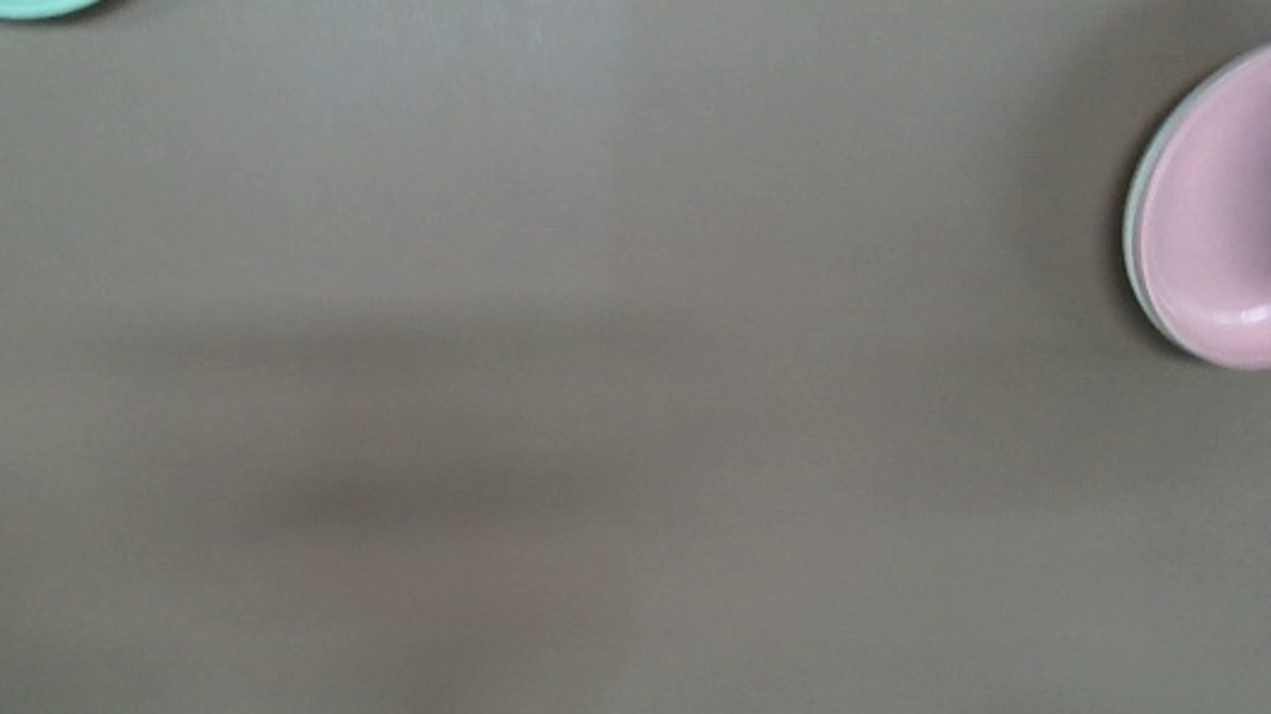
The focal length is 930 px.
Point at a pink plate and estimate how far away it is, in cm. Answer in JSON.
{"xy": [1212, 212], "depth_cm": 58.4}
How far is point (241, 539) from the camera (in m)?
0.60
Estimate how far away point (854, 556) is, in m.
0.64
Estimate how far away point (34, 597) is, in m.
0.60
